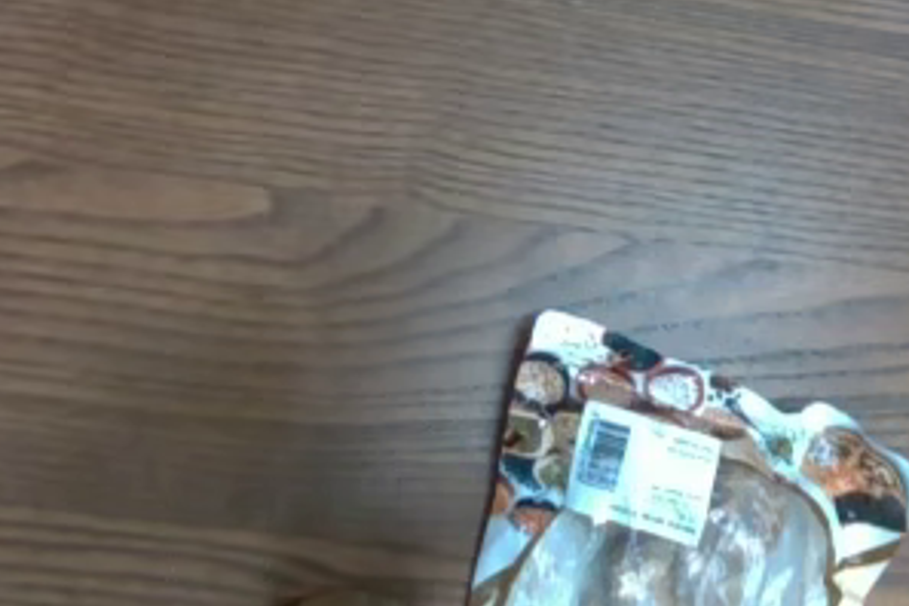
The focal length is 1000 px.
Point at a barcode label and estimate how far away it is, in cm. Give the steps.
Location: (647, 463)
Edges: (574, 454), (712, 493)
Apparent size = √((712 - 574)² + (493 - 454)²) = 143 px
Actual size ≈ 4.9 cm
Distance = focal length · actual size / apparent size = 1000 · 4.9 / 143 = 34.3 cm
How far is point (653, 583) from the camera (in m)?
0.349
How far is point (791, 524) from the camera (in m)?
0.351
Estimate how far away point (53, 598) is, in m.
0.352
